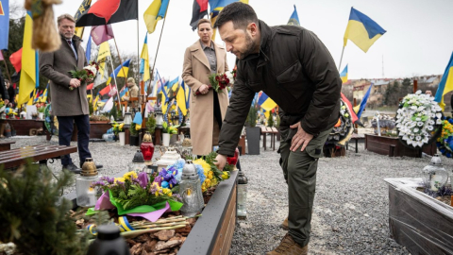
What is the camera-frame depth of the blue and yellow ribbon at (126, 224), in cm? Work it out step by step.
Edge pixels: (119, 216), (129, 231)
Physical size across the view ≈ 8.2 cm
Size in pixels = sqrt((129 - 119)^2 + (231 - 216)^2) = 18 px
Focal length ≈ 300 px
Depth = focal length * physical size / size in pixels = 300 * 8.2 / 18 = 136.7 cm
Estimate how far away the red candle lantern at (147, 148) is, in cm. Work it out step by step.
Edge pixels: (144, 133), (151, 164)
Physical size across the view ≈ 25.2 cm
Size in pixels = sqrt((151 - 144)^2 + (164 - 133)^2) = 32 px
Depth = focal length * physical size / size in pixels = 300 * 25.2 / 32 = 236.2 cm
